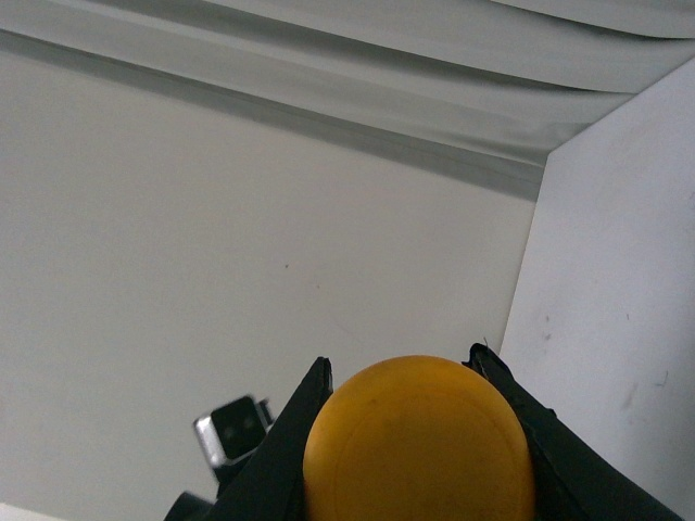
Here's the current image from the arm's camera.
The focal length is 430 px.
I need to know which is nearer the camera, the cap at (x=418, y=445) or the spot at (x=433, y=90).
The cap at (x=418, y=445).
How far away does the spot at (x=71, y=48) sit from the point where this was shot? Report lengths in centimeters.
81.4 cm.
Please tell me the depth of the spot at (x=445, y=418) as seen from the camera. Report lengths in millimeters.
68 mm.
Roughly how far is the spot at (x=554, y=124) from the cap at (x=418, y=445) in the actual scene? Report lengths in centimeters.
74.6 cm.
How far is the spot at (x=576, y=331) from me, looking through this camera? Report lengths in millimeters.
581 mm.
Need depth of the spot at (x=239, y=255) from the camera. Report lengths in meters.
0.835 m.
